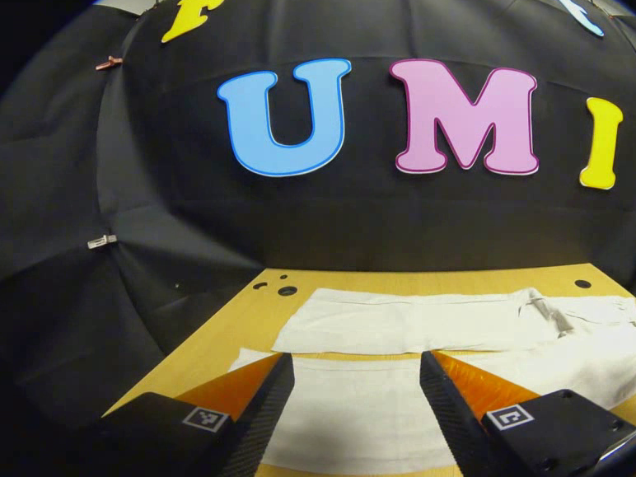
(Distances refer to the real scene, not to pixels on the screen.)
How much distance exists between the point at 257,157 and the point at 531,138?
0.661m

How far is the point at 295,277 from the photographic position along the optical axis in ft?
2.597

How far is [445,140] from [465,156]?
61mm

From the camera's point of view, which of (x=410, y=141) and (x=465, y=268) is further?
(x=465, y=268)

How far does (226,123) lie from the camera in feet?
1.886

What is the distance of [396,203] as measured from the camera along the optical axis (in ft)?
1.977

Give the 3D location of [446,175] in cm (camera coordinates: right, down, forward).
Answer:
(28.8, -16.6, 53.0)

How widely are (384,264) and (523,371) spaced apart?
486 millimetres

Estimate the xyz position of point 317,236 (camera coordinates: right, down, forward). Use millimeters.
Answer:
(-2, -8, 709)

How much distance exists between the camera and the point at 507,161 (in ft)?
1.536

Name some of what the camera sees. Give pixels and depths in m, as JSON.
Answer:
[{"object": "bare wooden table", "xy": [216, 340], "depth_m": 0.507}]

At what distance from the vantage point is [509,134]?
43.6 centimetres

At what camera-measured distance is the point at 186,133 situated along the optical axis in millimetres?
604

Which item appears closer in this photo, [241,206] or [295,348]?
[295,348]

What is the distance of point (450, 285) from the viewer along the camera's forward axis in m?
0.619

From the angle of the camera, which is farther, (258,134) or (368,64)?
(258,134)

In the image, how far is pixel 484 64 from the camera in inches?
14.85

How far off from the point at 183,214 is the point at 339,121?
1.834 feet
